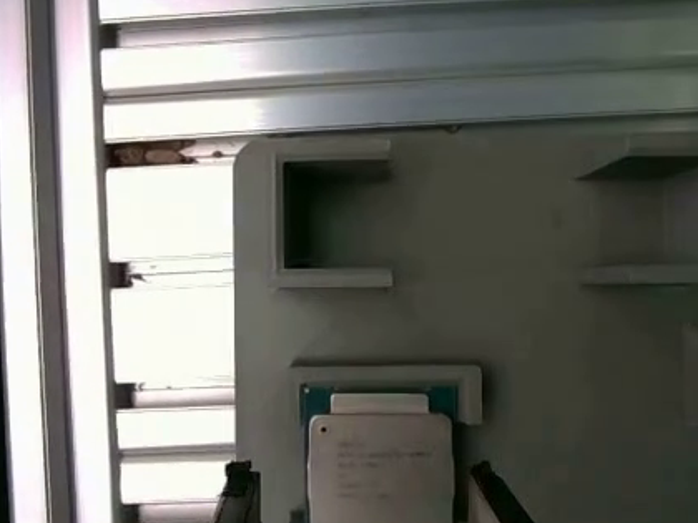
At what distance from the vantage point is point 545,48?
21.7cm

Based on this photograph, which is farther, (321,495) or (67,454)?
(67,454)

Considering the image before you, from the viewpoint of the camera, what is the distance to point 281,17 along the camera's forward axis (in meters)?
0.218

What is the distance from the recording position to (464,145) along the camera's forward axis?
0.691 feet

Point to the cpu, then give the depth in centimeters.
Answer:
[381, 475], 19.2 centimeters

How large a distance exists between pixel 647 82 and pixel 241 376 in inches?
6.38

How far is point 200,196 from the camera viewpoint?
0.708ft

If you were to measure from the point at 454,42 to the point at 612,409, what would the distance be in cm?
12.8

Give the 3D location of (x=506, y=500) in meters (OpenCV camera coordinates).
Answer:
(0.030, 0.046, 0.126)

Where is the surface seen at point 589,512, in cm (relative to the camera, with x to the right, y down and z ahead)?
(7.5, 7.9, 20.8)

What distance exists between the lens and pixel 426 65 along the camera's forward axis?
0.713ft

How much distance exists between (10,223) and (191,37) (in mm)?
87

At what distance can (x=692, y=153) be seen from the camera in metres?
0.172

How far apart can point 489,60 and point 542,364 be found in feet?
0.327

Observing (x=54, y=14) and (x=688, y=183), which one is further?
(x=54, y=14)

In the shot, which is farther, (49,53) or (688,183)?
(49,53)

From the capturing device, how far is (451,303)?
209 mm

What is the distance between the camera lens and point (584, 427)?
20.8cm

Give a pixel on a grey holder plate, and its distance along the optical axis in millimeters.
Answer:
[545,321], 208 millimeters
